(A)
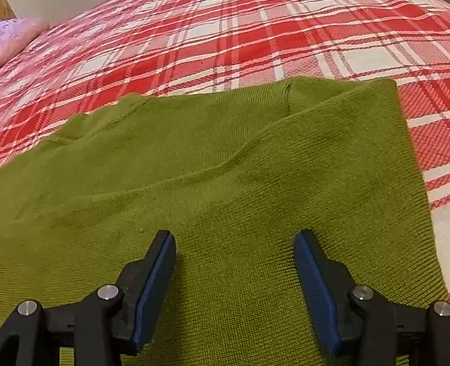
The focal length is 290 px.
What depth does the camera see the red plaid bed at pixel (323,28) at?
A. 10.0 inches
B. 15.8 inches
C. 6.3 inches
A. 10.0 inches
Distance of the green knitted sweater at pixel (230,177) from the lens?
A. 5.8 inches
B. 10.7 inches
A. 5.8 inches
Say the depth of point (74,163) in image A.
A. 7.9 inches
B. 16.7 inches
A. 7.9 inches
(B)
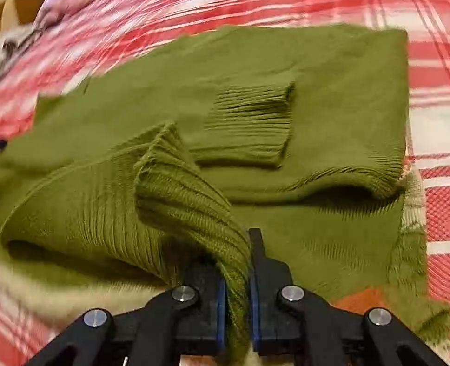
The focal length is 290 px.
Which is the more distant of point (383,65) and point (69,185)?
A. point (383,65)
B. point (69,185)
A. point (383,65)
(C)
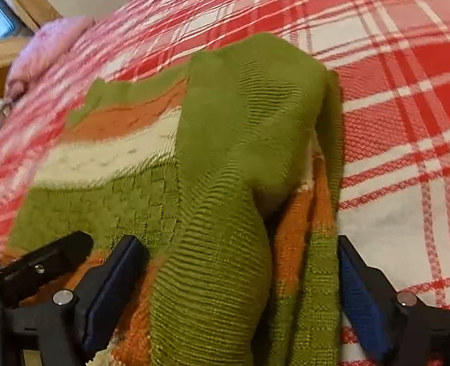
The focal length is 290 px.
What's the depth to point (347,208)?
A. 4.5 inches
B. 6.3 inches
A. 4.5 inches
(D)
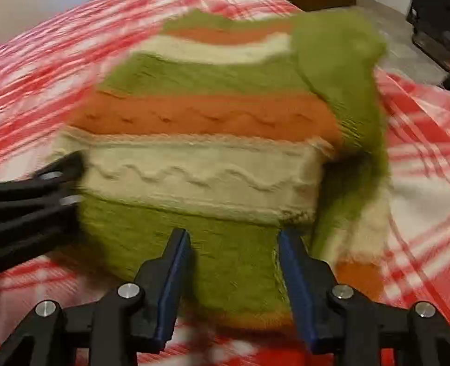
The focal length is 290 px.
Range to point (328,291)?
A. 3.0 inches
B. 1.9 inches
A. 3.0 inches
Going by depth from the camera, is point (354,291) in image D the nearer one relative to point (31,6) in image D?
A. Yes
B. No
A. Yes
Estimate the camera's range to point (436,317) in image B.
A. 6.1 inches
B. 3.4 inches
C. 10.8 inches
B. 3.4 inches
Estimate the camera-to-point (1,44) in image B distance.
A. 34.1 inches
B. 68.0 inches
A. 34.1 inches
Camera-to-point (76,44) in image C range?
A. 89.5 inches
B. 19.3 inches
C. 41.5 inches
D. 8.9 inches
C. 41.5 inches
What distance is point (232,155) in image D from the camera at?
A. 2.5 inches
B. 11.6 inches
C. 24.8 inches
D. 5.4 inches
D. 5.4 inches
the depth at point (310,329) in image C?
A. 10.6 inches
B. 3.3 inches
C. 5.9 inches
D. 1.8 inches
B. 3.3 inches
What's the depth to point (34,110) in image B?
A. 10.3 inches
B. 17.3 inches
B. 17.3 inches
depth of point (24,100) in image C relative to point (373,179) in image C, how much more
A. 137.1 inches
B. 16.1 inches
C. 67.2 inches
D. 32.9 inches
D. 32.9 inches
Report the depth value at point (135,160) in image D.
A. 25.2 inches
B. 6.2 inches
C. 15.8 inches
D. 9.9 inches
B. 6.2 inches
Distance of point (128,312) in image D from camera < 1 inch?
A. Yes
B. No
B. No
